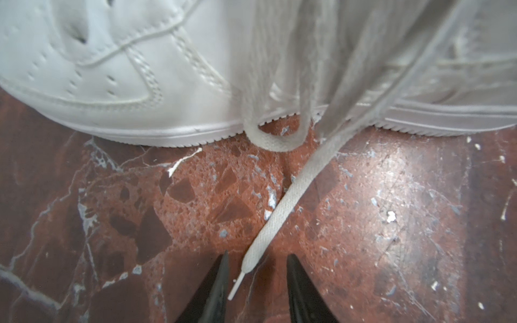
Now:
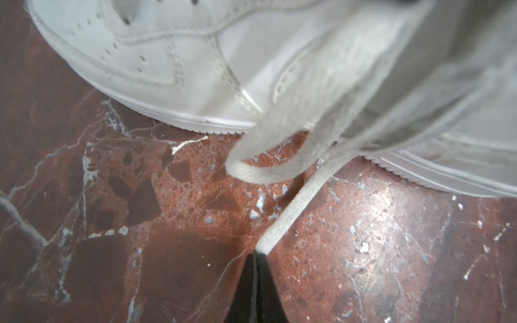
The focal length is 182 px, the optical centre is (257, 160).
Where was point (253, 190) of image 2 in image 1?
[261, 190]
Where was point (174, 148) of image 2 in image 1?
[170, 170]
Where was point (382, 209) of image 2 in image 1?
[399, 171]
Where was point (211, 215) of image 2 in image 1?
[224, 228]
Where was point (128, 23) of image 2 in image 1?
[84, 41]
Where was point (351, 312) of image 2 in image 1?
[395, 287]
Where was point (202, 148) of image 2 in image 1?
[198, 162]
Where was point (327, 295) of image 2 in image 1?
[365, 277]
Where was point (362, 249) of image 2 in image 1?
[389, 219]
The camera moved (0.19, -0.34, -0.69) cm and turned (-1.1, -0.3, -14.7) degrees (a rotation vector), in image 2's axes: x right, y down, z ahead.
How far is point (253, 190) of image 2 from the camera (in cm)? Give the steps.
In image 1: (261, 190)
Lens distortion: small
Without the rotation = (261, 190) rotated by (1.1, 0.3, 14.7) degrees = (255, 187)
Parallax in y = 187 - 190 = -3 px, too small to triangulate
Depth by eye ≈ 12.2 cm
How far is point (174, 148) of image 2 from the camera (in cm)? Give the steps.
In image 1: (170, 170)
Lens distortion: small
Without the rotation = (170, 170) rotated by (1.1, 0.3, 14.7) degrees = (172, 144)
Parallax in y = 144 - 148 = -4 px, too small to triangulate
Depth by eye ≈ 12.6 cm
